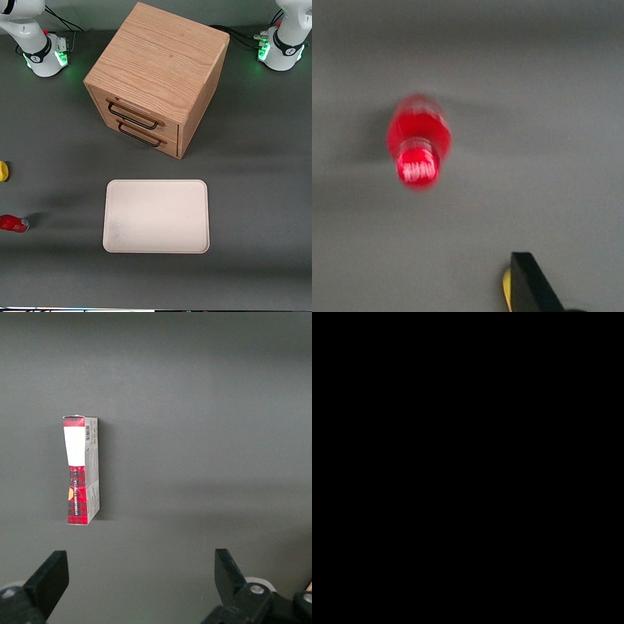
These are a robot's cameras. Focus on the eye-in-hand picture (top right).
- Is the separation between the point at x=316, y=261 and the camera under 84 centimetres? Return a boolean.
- True
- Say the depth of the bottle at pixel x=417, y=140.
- Around 27.5 centimetres.
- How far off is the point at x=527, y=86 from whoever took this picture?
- 42.0 centimetres or so.
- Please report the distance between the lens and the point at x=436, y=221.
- It's 44.8 centimetres away.
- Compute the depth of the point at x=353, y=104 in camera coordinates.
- Roughly 40.4 centimetres from the viewpoint.
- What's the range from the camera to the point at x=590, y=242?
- 47.4 centimetres or so.
